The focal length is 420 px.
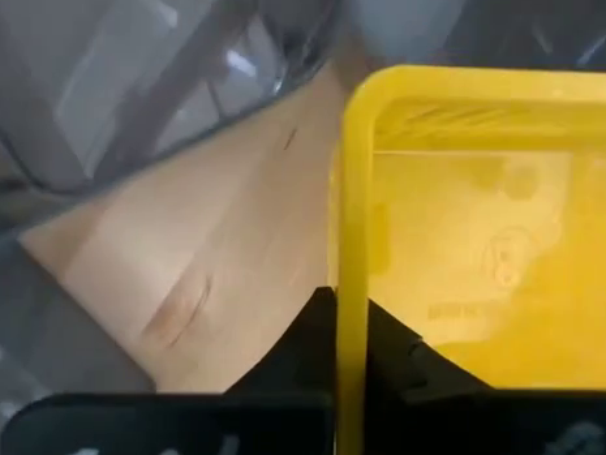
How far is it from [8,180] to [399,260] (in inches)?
6.43

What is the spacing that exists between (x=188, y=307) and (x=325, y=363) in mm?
137

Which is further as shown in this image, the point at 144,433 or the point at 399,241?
the point at 399,241

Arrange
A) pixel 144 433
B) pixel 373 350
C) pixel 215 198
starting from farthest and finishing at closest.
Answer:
pixel 215 198
pixel 373 350
pixel 144 433

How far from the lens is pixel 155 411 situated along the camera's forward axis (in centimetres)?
3.3

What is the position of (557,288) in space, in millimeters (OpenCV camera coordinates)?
(98, 24, 162)

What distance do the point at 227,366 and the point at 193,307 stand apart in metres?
0.033

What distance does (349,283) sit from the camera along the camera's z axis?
75 millimetres

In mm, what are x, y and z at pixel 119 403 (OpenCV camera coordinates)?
(-15, 14, 33)

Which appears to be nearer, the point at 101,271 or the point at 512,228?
the point at 512,228

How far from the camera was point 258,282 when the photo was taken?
0.626 ft

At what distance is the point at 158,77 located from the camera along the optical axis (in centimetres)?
17.4

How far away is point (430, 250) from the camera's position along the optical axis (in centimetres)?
15.4

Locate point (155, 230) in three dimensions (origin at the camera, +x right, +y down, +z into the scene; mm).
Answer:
(-64, 1, 183)

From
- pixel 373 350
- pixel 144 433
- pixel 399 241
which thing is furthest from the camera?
pixel 399 241

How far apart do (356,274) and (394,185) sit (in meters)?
0.080

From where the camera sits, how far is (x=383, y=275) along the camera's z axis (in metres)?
0.153

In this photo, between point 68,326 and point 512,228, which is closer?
point 512,228

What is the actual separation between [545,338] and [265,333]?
117 mm

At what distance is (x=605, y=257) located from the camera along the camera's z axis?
0.532 feet

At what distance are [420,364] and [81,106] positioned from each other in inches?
6.66

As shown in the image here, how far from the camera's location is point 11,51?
0.548 feet

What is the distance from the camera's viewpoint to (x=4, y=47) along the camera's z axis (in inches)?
6.56
